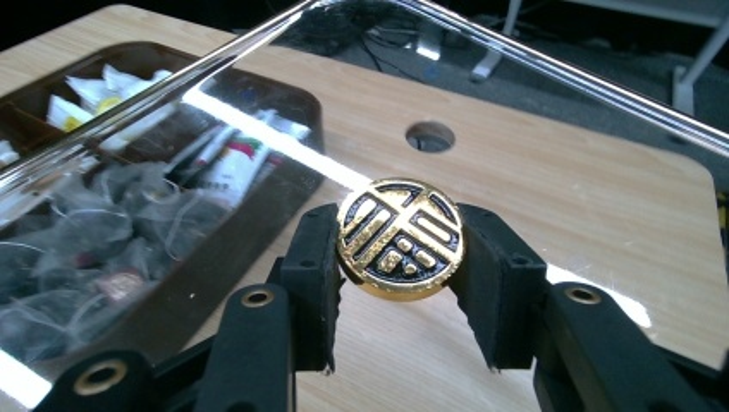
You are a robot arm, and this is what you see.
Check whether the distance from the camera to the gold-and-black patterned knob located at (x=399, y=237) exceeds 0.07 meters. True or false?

True

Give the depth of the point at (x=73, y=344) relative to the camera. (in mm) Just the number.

187

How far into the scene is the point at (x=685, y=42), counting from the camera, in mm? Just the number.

1617

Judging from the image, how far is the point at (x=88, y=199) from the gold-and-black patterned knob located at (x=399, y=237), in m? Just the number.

0.247

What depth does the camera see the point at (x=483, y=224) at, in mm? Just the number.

90

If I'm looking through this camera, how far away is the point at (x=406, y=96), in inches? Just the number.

16.5

